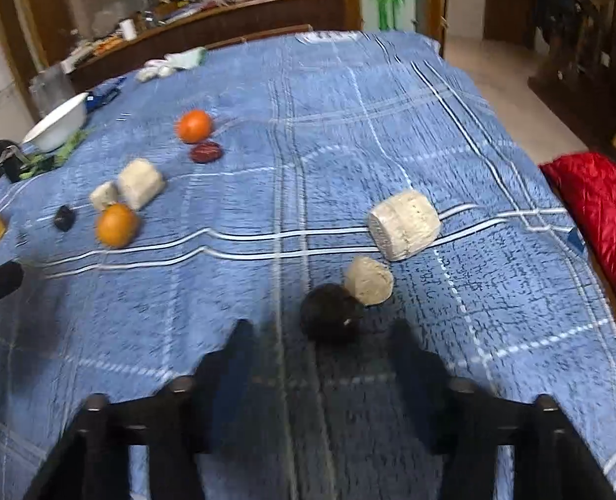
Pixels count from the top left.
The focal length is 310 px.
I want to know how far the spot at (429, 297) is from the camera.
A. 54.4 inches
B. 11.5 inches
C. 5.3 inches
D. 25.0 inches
C.

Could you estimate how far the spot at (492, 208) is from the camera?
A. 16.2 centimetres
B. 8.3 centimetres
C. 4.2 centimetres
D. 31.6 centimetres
A.

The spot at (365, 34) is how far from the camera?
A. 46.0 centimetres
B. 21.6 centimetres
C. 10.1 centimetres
A.

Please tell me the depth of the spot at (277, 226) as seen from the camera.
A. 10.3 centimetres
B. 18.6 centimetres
B.

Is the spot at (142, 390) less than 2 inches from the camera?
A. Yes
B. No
B.

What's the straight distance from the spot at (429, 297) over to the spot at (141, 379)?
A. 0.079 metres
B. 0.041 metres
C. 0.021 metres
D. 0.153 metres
D.

